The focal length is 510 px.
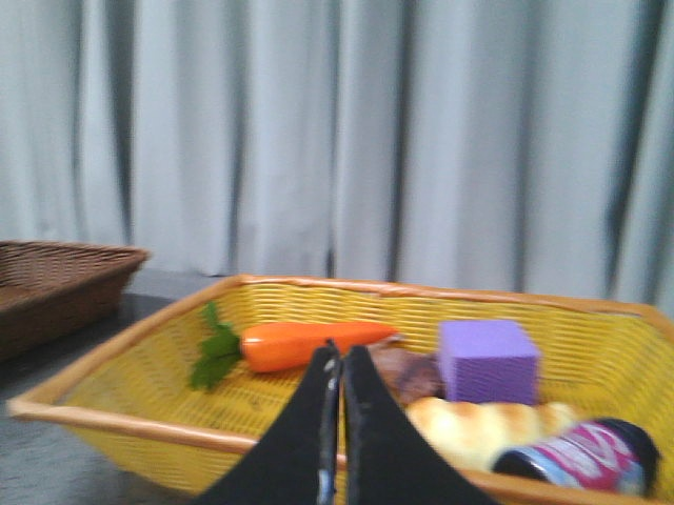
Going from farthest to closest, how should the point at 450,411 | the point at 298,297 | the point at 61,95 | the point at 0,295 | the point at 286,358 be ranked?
the point at 61,95, the point at 0,295, the point at 298,297, the point at 286,358, the point at 450,411

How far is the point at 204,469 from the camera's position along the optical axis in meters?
0.268

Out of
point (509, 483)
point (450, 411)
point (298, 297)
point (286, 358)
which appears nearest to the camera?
point (509, 483)

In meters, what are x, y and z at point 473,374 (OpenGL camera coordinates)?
(0.092, -0.092, -0.358)

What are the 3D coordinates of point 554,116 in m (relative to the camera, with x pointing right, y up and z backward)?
(0.244, 0.143, -0.593)

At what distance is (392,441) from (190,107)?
72.5cm

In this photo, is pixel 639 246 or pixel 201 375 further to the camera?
pixel 639 246

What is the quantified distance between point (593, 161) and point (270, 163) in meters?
0.388

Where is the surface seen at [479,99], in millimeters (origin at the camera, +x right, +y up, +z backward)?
(160, 164, -598)

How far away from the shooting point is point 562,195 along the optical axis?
23.77 inches

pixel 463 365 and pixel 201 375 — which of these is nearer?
pixel 463 365

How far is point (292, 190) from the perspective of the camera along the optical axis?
677 mm

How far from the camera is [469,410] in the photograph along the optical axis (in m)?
0.331

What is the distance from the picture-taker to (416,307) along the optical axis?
1.575 ft

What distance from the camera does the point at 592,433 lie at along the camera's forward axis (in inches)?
11.19

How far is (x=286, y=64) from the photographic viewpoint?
65.2 centimetres

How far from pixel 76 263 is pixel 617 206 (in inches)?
25.60

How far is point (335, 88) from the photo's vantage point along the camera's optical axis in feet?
2.175

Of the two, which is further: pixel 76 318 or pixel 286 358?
pixel 76 318

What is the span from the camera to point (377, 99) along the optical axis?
0.636 meters

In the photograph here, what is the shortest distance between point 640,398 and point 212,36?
64.9cm

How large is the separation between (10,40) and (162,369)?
2.363 ft

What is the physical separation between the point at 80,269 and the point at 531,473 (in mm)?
578
